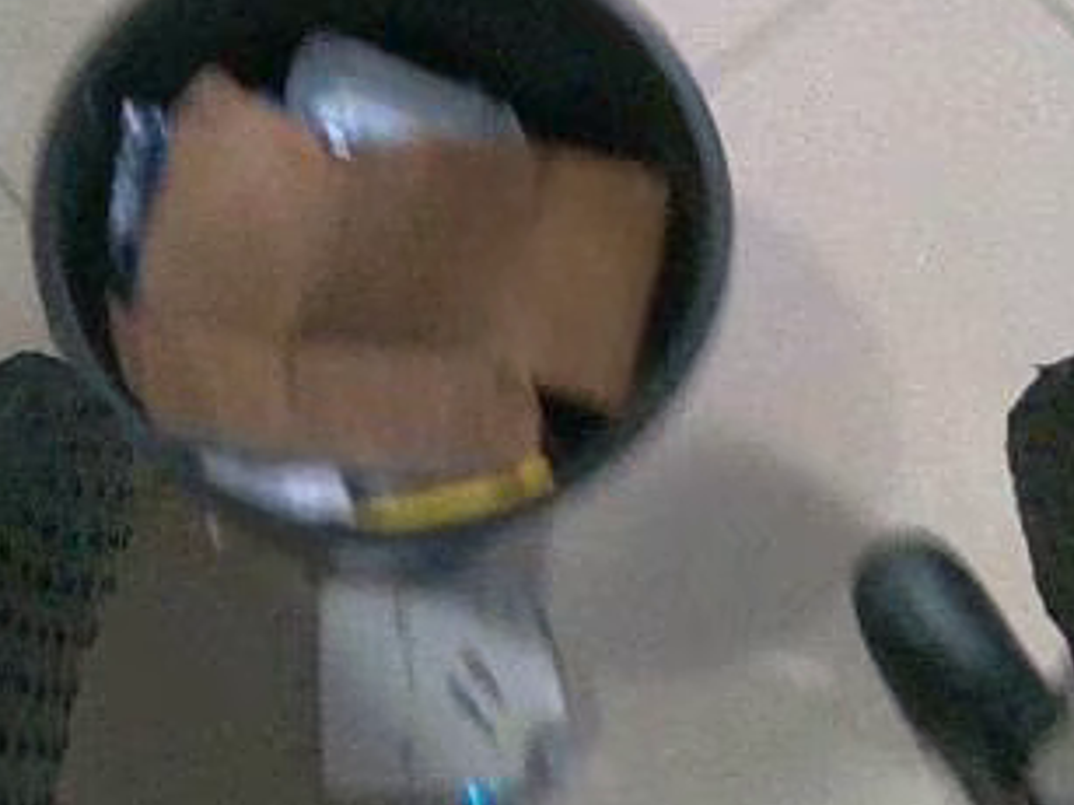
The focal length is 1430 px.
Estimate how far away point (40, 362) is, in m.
0.105
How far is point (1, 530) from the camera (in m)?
0.078
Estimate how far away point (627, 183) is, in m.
0.563
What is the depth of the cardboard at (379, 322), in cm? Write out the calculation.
Real size ≈ 12.9 cm
Endpoints: (349, 462), (418, 144)
Size in the image = √((418 − 349)² + (462 − 144)²) = 325 px
Depth = focal length × real size / size in the image = 1430 × 12.9 / 325 = 56.8 cm
